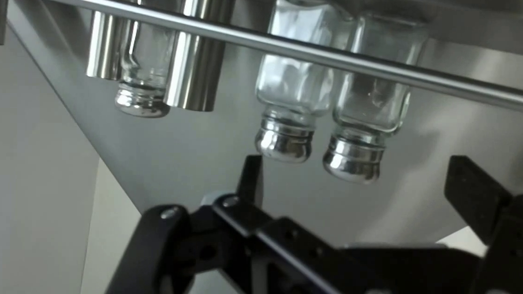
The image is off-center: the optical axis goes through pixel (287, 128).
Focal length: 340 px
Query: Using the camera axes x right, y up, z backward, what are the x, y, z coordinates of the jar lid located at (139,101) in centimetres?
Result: [-10.3, 1.8, -23.8]
